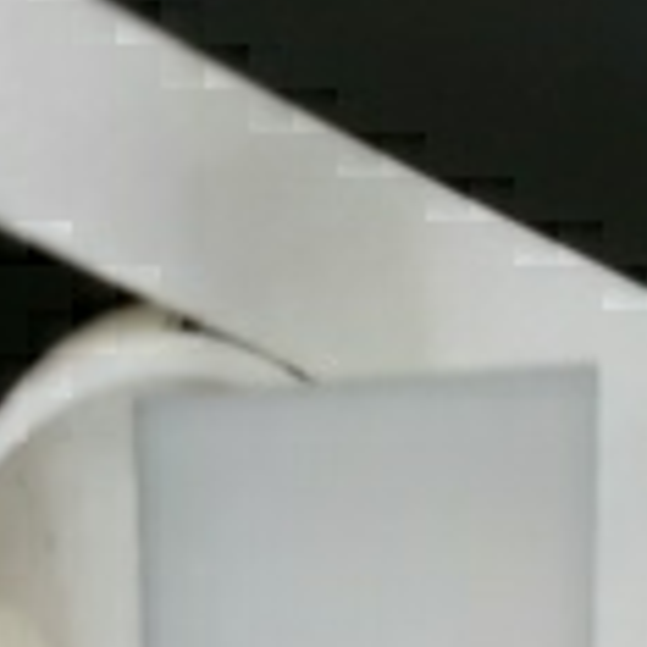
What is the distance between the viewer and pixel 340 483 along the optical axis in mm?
74

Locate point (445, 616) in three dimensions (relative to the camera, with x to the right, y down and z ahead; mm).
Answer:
(11, 14, 75)

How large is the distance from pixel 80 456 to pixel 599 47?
0.326 ft

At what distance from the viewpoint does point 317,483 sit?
0.244 feet

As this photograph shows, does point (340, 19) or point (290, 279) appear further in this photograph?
point (340, 19)

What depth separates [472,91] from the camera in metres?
0.158

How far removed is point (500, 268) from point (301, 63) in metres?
0.044

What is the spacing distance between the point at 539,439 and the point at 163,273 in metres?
0.066

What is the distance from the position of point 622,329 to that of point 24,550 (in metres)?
0.096

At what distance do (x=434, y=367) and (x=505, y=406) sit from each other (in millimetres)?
56

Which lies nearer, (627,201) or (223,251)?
(223,251)

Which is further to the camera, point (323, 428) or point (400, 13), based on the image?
point (400, 13)

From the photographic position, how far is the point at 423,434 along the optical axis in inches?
2.92

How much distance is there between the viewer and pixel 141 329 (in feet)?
0.427

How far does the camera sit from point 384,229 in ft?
0.420

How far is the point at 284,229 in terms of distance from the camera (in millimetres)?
126

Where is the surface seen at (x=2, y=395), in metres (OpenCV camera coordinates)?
(-0.056, 0.007, 0.152)

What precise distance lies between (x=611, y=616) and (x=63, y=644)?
88 mm

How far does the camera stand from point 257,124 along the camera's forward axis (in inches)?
4.92

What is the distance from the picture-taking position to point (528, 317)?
0.131m

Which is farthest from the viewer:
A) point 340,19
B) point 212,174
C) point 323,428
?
point 340,19

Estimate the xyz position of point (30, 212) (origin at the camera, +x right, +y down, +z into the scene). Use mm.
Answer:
(-41, -9, 123)

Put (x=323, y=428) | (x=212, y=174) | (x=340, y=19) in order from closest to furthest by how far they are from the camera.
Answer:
(x=323, y=428), (x=212, y=174), (x=340, y=19)
